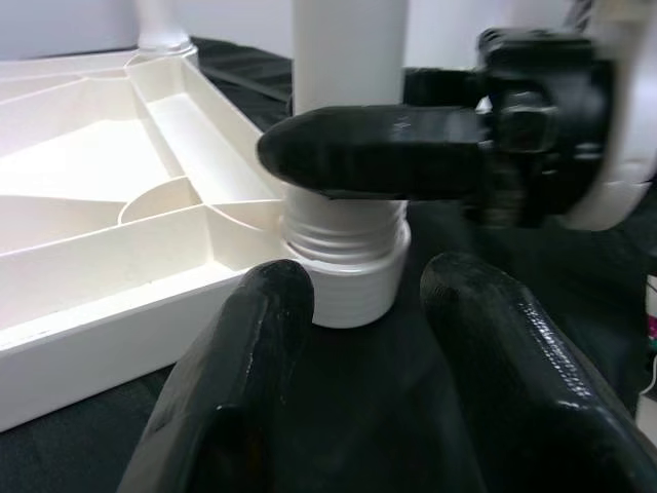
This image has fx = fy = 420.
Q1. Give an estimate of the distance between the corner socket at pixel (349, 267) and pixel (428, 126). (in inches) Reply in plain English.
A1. Straight-line distance, the corner socket at pixel (349, 267) to pixel (428, 126): 2.4 in.

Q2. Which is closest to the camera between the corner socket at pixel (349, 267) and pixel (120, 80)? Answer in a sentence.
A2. Of pixel (120, 80) and the corner socket at pixel (349, 267), the one nearer the lens is the corner socket at pixel (349, 267).

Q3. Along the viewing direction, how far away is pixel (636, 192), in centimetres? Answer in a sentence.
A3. Pixel (636, 192) sits 11.3 cm from the camera.

